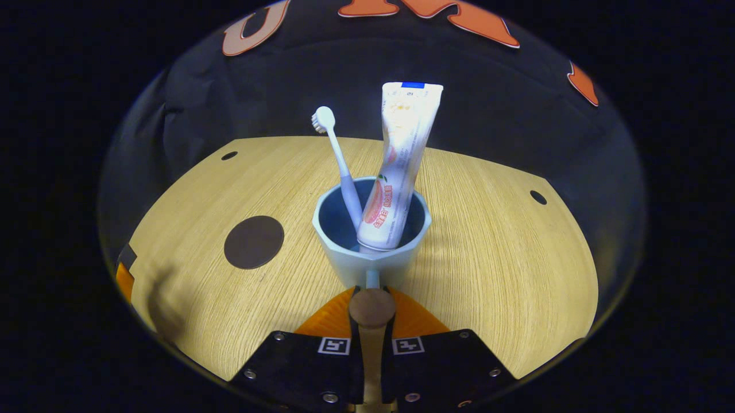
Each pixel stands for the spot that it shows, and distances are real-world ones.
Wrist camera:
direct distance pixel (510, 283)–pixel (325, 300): 23.5 cm
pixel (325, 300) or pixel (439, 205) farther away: pixel (439, 205)
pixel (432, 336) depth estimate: 6.4 cm
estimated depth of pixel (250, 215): 25.1 cm
